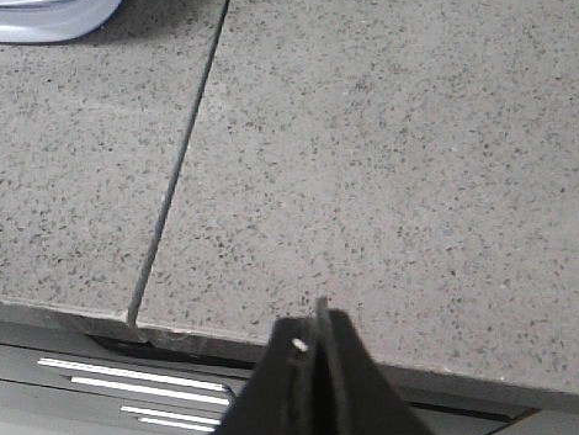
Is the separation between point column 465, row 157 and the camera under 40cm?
Yep
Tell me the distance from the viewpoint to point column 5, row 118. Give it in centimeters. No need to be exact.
32cm.
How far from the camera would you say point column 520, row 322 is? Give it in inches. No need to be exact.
Roughly 10in from the viewpoint.
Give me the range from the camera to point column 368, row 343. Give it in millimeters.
Maybe 260mm.
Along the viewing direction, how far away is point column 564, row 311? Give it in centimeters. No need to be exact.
Looks like 26cm.
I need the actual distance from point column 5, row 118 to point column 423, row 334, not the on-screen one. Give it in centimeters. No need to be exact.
Around 24cm.
